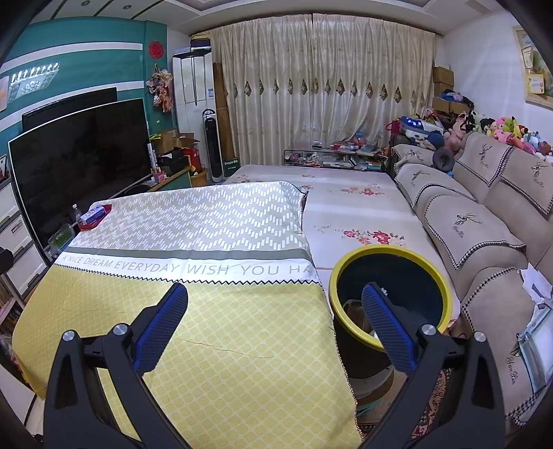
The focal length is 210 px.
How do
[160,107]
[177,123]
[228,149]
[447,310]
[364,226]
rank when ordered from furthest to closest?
[228,149]
[177,123]
[160,107]
[364,226]
[447,310]

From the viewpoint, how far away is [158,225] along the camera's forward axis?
1.365ft

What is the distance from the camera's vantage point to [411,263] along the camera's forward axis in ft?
1.166

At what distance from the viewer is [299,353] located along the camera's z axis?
0.190 m

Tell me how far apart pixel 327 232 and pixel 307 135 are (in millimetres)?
1869

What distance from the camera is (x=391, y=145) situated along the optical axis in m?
2.067

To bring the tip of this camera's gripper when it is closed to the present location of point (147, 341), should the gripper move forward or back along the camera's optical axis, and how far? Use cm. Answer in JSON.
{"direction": "back", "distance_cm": 6.7}

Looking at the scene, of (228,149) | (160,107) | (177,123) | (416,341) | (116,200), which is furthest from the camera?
(228,149)

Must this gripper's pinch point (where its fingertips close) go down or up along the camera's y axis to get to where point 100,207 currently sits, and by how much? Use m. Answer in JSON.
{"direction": "up", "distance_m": 0.091}

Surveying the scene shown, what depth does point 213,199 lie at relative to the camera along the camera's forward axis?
0.484 meters

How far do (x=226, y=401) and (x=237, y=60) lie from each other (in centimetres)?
315.0

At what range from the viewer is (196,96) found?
211.3 cm

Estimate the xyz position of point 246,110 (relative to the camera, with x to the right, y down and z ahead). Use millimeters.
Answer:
(-370, -1559, 2550)

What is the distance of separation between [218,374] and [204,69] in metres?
2.843

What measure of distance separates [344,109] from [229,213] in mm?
2580

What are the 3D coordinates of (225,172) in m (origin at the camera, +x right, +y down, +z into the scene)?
(-0.627, -0.687, 2.644)

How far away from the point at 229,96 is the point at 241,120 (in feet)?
1.286

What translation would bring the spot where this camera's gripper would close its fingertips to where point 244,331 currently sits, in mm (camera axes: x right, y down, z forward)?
(-35, 81, 87)

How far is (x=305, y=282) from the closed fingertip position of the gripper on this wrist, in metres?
0.156

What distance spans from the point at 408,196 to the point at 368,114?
1.403m

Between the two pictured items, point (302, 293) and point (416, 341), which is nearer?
point (416, 341)

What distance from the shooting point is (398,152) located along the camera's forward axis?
1774mm

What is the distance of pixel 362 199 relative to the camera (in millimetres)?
1626

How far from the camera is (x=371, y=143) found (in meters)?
2.337

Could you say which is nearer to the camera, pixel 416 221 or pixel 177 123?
pixel 416 221

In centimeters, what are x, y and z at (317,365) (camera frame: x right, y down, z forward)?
(4.3, 14.0, 17.6)
